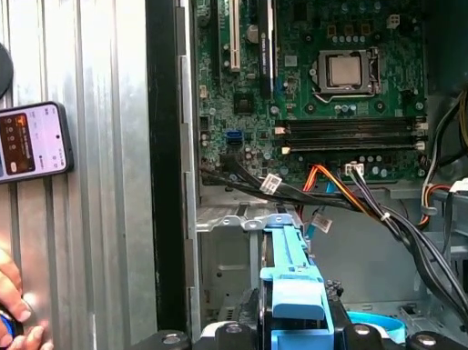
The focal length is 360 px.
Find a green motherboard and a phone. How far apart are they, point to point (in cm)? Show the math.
Green motherboard: at (348, 22), depth ≈ 38.6 cm
Phone: at (25, 140), depth ≈ 38.6 cm
Gap in the image plane ≈ 37.2 cm
Depth gap = 38.6 - 38.6 = 0.0 cm
Distance = sqrt(gap in the image plane^2 + depth gap^2) = sqrt(37.2^2 + 0.0^2) = 37.2 cm
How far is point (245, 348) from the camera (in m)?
0.10
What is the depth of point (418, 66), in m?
0.39
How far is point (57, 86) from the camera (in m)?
0.40
